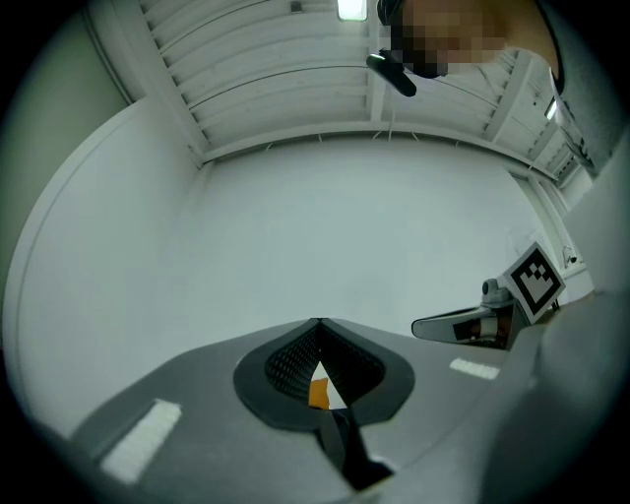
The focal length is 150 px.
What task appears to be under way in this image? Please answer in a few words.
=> Handling an item with a gripper
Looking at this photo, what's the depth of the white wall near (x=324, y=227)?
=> 34.5in.
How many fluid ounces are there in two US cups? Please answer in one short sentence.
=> Two US cups contain 16 US fluid ounces.
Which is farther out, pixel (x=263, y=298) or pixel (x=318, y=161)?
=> Pixel (x=318, y=161).
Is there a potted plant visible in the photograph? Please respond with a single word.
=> No
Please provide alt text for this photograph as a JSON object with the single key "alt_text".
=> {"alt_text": "Fisheye view past a black gripper towards a plain white wall, with a black-and-white square marker to the right and a person partly visible above."}
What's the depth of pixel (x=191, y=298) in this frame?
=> 29.0in.
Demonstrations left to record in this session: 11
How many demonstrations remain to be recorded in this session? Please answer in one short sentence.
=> There are 11 demonstrations left to record.
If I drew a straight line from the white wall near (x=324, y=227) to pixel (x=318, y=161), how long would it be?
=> 26.2in.
